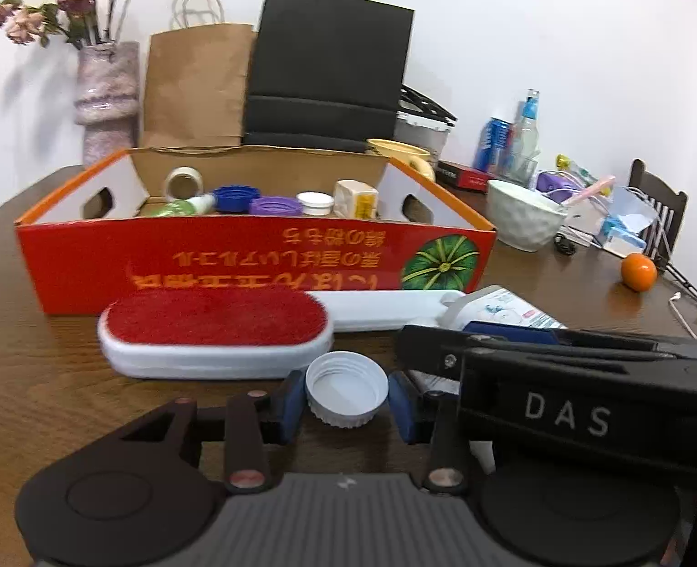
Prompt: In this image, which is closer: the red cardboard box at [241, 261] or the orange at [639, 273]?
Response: red cardboard box

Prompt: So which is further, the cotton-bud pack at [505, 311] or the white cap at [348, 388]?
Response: cotton-bud pack

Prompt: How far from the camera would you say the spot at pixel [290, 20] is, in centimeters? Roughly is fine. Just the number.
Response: 42

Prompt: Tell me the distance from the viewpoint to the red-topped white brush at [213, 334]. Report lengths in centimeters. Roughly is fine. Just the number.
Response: 16

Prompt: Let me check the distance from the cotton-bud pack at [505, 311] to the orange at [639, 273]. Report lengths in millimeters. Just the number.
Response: 387

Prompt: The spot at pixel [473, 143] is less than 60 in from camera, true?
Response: Yes

